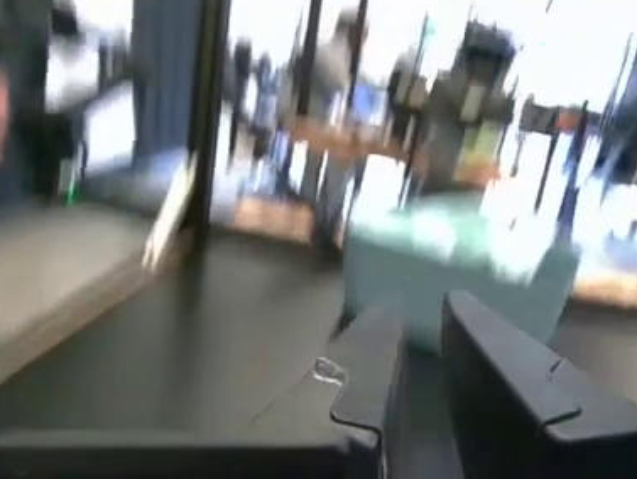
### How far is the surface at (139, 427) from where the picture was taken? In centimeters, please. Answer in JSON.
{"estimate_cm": 44.5}

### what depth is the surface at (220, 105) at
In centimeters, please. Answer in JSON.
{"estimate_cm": 80.8}

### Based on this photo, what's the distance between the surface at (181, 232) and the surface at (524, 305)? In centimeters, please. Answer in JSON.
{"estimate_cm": 50.7}

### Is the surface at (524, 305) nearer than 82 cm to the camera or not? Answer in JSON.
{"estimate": true}

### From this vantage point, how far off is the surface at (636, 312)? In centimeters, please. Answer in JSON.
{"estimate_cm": 77.1}

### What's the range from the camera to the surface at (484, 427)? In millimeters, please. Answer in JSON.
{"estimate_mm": 77}

